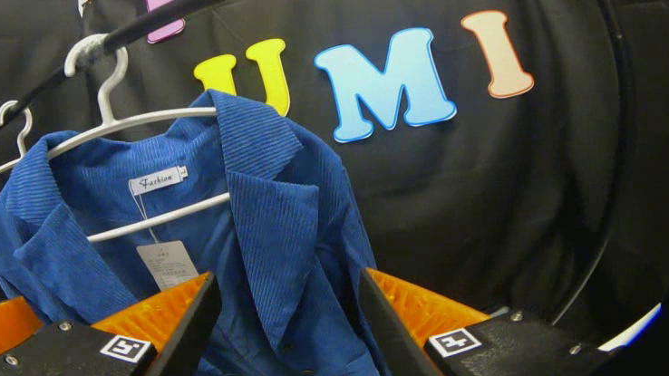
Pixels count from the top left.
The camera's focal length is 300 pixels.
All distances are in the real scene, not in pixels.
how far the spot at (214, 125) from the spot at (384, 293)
About 20.4 cm
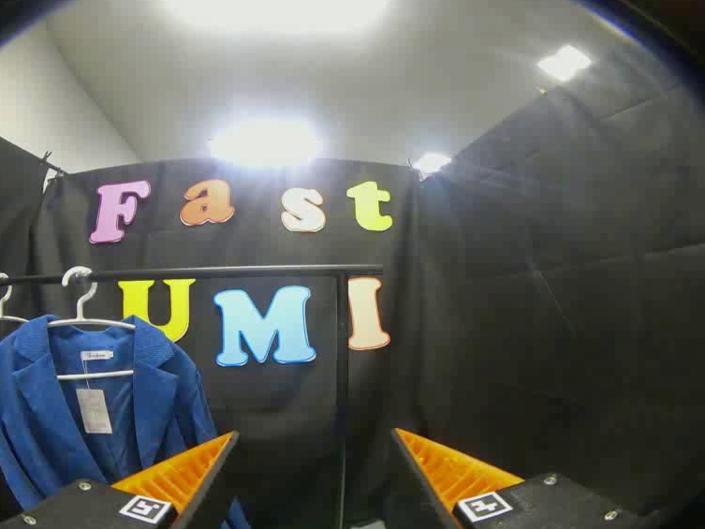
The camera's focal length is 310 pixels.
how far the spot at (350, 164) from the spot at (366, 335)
About 89.8 cm
